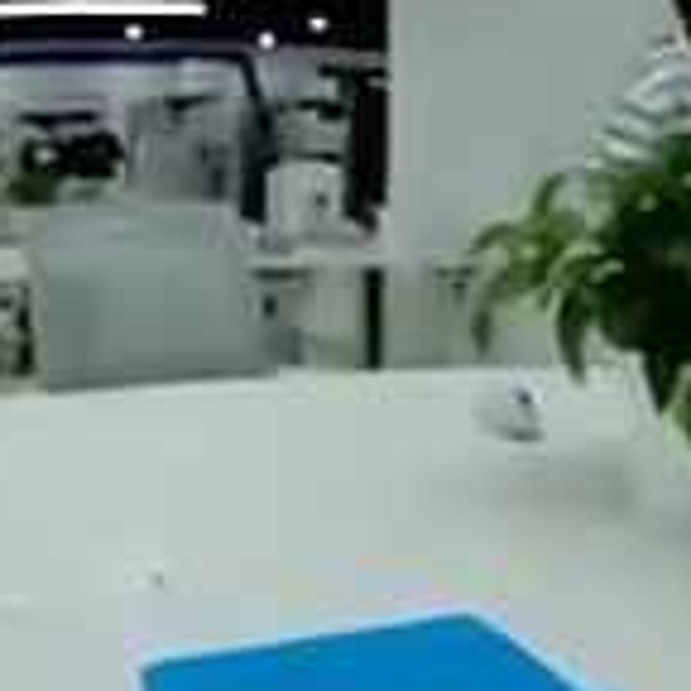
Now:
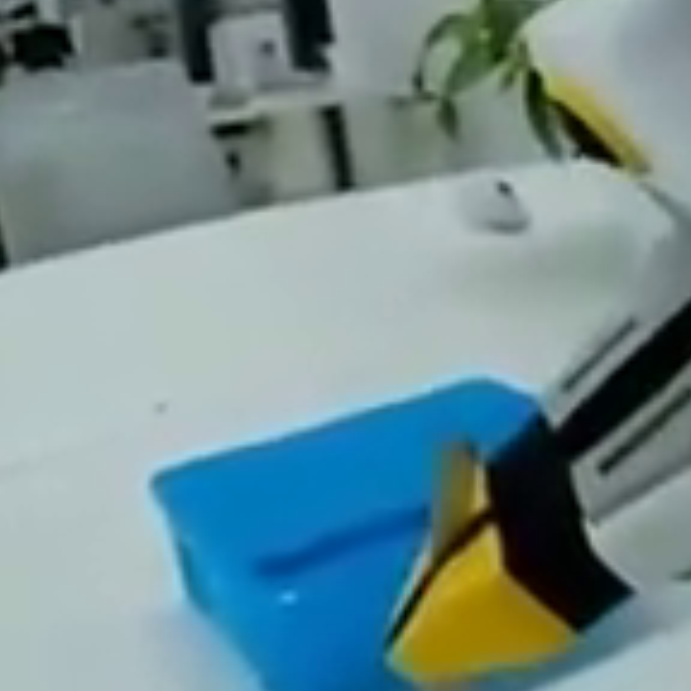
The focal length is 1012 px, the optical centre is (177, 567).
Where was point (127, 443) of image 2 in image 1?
[121, 608]
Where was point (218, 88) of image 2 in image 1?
[266, 231]
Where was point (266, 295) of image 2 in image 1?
[278, 471]
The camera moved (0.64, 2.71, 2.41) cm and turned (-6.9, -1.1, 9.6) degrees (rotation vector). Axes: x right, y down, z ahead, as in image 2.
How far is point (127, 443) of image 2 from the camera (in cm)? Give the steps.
In image 1: (121, 608)
Lens distortion: small
Corrected for the turn = (121, 608) rotated by (6.9, 1.1, -9.6) degrees = (138, 494)
Disparity in y = 494 - 443 = 51 px
Pixels from centre = 494 - 567 = -73 px
Depth = (focal length * move down - pixels from centre * move ahead) / disparity = (1012 * 2.71 - (-73) * 2.41) / 51 = (2742.52 - (-175.93)) / 51 = 2918.45 / 51 = 57.2 cm
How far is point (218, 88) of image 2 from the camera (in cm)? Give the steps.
In image 1: (266, 231)
Lens distortion: too large to triangulate
Estimated depth: about 343.4 cm
